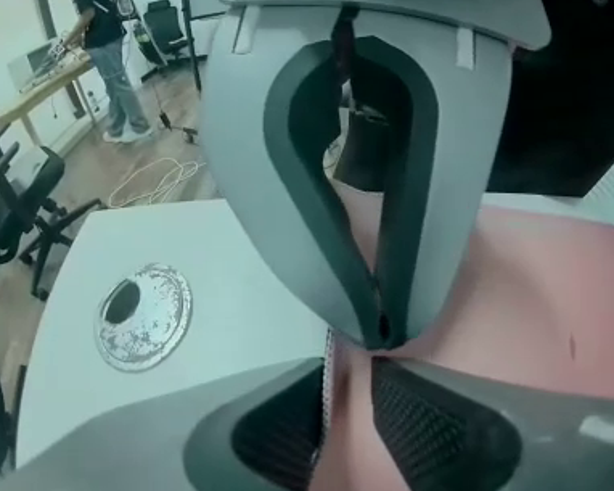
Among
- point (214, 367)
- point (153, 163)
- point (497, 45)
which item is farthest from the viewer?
point (153, 163)

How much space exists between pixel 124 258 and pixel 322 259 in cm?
14.4

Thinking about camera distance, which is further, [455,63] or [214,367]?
[214,367]

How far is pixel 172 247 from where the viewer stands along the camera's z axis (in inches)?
5.83

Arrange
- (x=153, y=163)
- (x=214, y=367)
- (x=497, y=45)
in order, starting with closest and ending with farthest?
(x=497, y=45) < (x=214, y=367) < (x=153, y=163)

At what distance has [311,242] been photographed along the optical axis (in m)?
0.073

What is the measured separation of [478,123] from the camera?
0.058 m

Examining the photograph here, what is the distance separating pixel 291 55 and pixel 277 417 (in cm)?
9.9

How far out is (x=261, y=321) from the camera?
0.121 m

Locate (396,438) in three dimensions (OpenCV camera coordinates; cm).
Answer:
(2.5, 6.0, 6.0)

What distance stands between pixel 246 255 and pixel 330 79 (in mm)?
102

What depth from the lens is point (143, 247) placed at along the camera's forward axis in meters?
0.150

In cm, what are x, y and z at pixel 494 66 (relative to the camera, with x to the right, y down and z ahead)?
(5.8, -5.7, 5.2)

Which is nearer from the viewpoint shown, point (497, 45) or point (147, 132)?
point (497, 45)

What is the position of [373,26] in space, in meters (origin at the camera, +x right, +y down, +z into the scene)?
(0.019, -0.070, 0.059)

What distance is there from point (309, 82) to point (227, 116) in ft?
0.095

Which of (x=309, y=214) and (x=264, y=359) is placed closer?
(x=309, y=214)

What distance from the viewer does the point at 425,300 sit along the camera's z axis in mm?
72

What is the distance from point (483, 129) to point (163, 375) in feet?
0.546

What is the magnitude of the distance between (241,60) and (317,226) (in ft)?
0.187

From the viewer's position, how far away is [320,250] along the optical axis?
0.073 m

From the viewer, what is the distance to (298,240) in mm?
74

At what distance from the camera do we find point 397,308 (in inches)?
2.90
